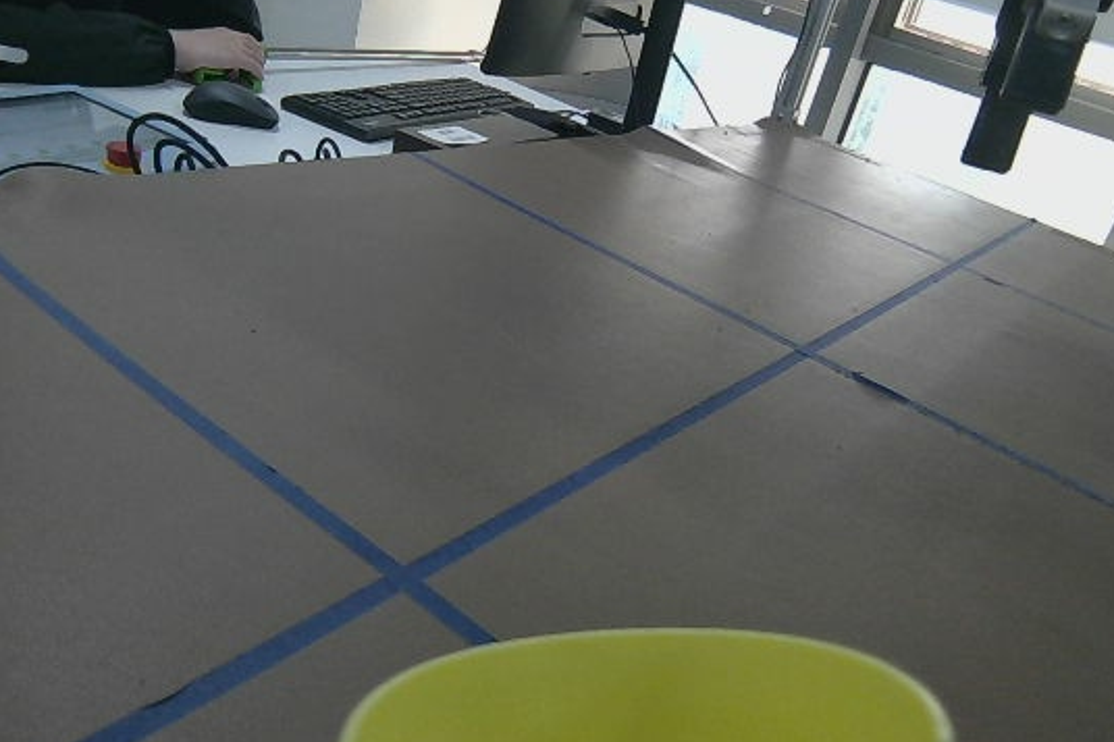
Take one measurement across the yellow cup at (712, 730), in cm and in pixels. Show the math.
Real span ≈ 7.7 cm
Edge pixels: (343, 730), (950, 730)
Span in the image = 950 - 343 = 607 px
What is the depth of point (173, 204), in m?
0.637
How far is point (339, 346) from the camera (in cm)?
52.6
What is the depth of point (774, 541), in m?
0.459
